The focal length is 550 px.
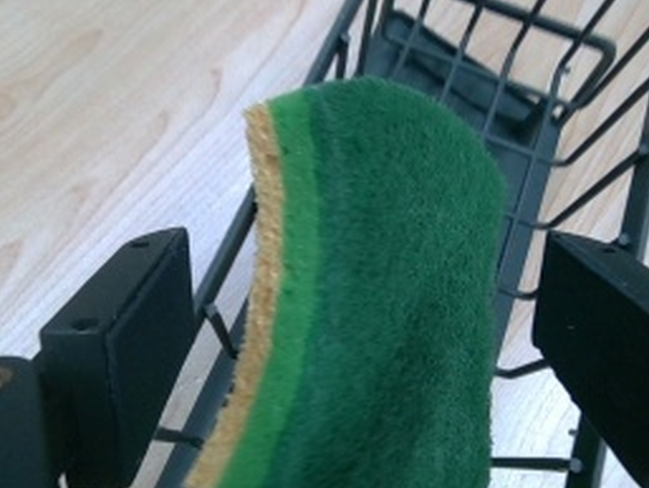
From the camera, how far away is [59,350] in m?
0.067

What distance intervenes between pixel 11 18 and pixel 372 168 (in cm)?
23.8

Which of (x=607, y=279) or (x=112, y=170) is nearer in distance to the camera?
(x=607, y=279)

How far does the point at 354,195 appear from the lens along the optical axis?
11.0cm

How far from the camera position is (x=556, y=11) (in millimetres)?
289

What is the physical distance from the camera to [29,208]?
0.227 metres

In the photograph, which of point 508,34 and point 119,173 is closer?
point 119,173

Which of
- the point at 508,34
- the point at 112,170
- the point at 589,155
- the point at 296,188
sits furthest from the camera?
the point at 508,34

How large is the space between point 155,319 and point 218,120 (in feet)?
0.601

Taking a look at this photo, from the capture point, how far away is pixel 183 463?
7.71 inches

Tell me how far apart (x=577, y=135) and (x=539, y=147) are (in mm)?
42

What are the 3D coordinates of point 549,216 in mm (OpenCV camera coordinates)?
(101, -13, 248)

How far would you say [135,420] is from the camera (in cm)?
7.4

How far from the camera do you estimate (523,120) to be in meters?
0.239

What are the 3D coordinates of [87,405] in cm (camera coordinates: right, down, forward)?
(-3.0, 2.0, 6.8)

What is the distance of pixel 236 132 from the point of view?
24.8cm

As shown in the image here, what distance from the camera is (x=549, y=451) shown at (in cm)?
21.4

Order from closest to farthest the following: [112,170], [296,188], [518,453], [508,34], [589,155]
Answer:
[296,188]
[518,453]
[112,170]
[589,155]
[508,34]

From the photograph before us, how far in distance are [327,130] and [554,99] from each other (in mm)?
143

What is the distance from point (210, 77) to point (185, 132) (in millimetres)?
32

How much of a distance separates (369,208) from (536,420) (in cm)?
15.0

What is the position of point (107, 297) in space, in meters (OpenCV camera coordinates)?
(-0.030, 0.007, 0.075)

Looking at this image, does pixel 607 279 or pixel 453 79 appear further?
pixel 453 79
